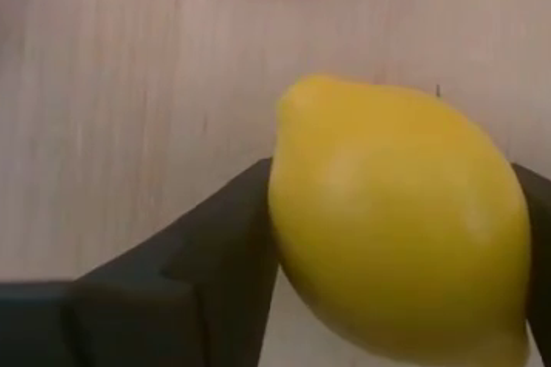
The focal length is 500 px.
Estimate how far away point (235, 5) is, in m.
0.116
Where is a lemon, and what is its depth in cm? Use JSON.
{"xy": [397, 202], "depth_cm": 7.4}
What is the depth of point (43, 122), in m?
0.117
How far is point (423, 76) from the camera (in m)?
0.115
